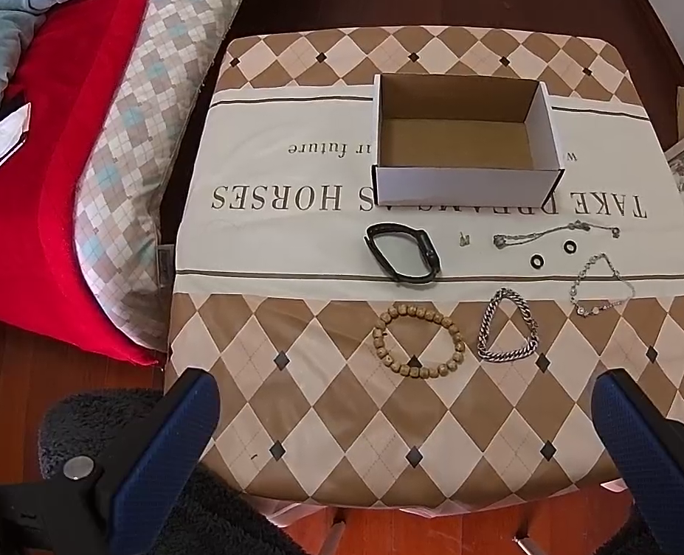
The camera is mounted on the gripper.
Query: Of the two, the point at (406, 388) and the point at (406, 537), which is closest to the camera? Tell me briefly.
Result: The point at (406, 388) sits closer.
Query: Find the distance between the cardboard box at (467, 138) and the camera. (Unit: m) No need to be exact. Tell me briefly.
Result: It's 0.48 metres away.
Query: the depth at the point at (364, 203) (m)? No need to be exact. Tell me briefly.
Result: Depth: 0.46 metres.
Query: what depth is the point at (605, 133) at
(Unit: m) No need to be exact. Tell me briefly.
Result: It's roughly 0.46 metres from the lens.
